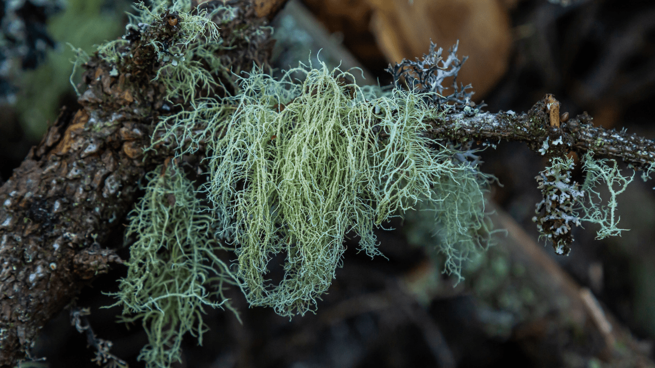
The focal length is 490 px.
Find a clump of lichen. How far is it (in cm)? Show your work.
Pixel: (323, 177)
Edges: (163, 138), (483, 188)
Apparent size = sqrt((483 - 163)**2 + (188 - 138)**2) = 324 px
Actual size ~ 11.0 cm
Distance = focal length * actual size / apparent size = 490 * 11.0 / 324 = 16.6 cm
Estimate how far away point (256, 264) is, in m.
0.168
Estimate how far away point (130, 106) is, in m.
0.186
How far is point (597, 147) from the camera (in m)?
0.161
